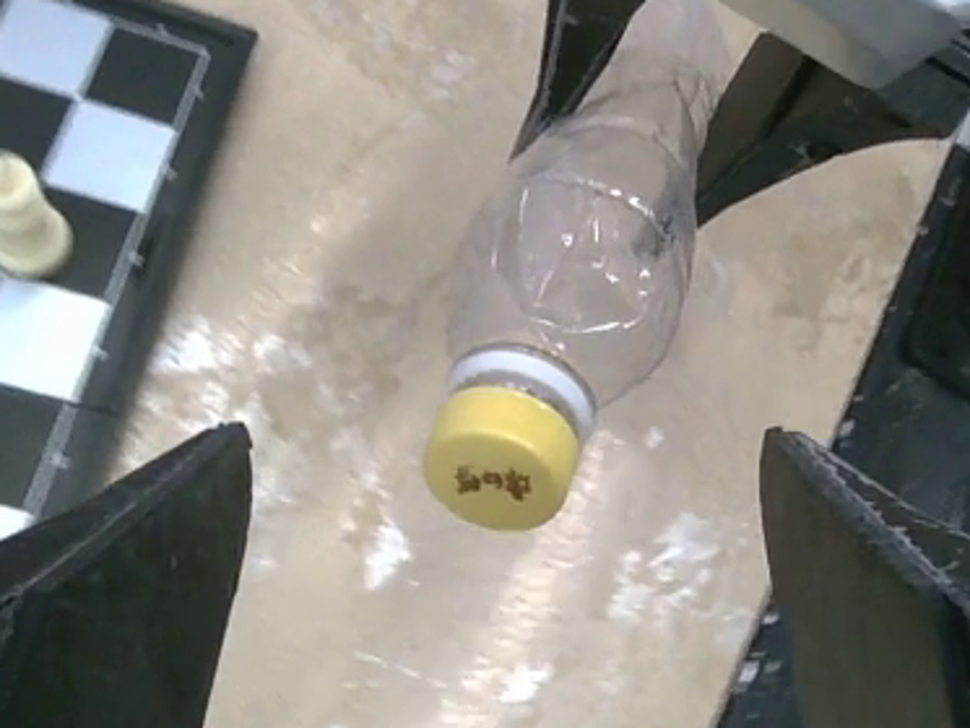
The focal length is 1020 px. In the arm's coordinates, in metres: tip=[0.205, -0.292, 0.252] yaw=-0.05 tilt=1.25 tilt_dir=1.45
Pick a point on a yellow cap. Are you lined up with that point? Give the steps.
Yellow cap: pixel (503, 453)
Spot straight below the gripper: (441, 520)
Offset right in the picture ≈ 0.009 m
Offset up in the picture ≈ 0.009 m
Picture right, in the arm's axes = (cos(yaw), sin(yaw)) = (cos(-0.05), sin(-0.05)) = (0.999, -0.050)
Picture up, in the arm's axes = (-sin(yaw), cos(yaw)) = (0.050, 0.999)
Move = offset right * picture right + offset up * picture up = 0.009 * (0.999, -0.050) + 0.009 * (0.050, 0.999) = (0.009, 0.009) m
Goal = tip + move = (0.205, -0.292) + (0.009, 0.009) = (0.214, -0.283) m
Distance to move = sqrt(0.009^2 + 0.009^2) = 0.013 m
Lined up (within 0.02 m)? 0.013 < 0.02, so yes
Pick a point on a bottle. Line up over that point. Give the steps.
Bottle: pixel (573, 274)
Spot straight below the gripper: (441, 520)
Offset right in the picture ≈ 0.024 m
Offset up in the picture ≈ 0.051 m
Picture right, in the arm's axes = (cos(yaw), sin(yaw)) = (cos(-0.05), sin(-0.05)) = (0.999, -0.050)
Picture up, in the arm's axes = (-sin(yaw), cos(yaw)) = (0.050, 0.999)
Move = offset right * picture right + offset up * picture up = 0.024 * (0.999, -0.050) + 0.051 * (0.050, 0.999) = (0.027, 0.050) m
Goal = tip + move = (0.205, -0.292) + (0.027, 0.050) = (0.232, -0.242) m
Distance to move = sqrt(0.027^2 + 0.050^2) = 0.057 m
Already lined up (within 0.02 m)? 0.057 >= 0.02, so no
